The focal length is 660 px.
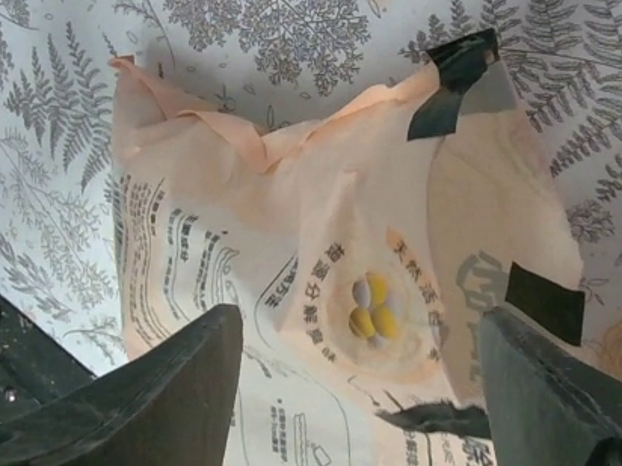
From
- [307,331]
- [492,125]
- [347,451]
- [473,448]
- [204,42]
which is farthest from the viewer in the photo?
[204,42]

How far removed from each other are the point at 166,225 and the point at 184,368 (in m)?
0.146

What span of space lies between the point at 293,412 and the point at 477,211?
0.128 m

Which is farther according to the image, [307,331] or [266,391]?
[266,391]

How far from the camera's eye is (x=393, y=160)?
0.161 meters

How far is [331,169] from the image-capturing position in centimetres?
18.8

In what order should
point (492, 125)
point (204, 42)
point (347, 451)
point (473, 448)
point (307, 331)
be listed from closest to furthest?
1. point (492, 125)
2. point (307, 331)
3. point (473, 448)
4. point (347, 451)
5. point (204, 42)

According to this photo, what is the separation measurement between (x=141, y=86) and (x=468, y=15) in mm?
155

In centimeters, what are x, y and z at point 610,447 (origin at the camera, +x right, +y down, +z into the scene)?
(3.2, 2.3, 6.8)

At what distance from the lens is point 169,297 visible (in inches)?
9.66

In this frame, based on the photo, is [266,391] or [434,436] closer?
[434,436]

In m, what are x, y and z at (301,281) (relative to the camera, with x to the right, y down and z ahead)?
(-0.002, 0.014, 0.189)

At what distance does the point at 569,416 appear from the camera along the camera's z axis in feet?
0.262

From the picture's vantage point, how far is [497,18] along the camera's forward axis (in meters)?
0.251

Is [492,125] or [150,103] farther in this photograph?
[150,103]

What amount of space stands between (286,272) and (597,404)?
128mm

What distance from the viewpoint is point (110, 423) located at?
0.268 ft

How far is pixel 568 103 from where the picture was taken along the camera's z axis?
245mm

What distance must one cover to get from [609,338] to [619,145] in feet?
0.264

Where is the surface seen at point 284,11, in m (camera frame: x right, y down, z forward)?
(-0.012, -0.102, 0.303)

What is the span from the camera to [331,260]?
183 millimetres

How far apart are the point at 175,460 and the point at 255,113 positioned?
24.8cm

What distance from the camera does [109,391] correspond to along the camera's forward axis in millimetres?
94
